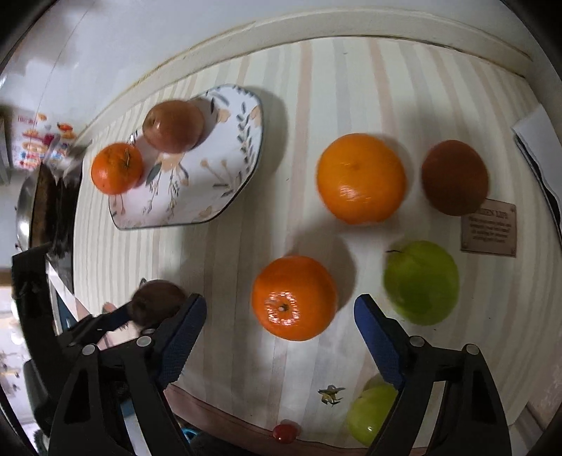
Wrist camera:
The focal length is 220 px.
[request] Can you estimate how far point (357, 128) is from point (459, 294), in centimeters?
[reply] Approximately 16.5 cm
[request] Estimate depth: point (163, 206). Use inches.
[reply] Approximately 8.9 in
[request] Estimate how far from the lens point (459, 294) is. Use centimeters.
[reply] Approximately 12.6 cm
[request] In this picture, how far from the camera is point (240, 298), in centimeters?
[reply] Approximately 19.3 cm
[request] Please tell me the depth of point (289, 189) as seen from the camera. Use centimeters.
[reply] Approximately 18.2 cm
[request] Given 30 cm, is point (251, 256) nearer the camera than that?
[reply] Yep
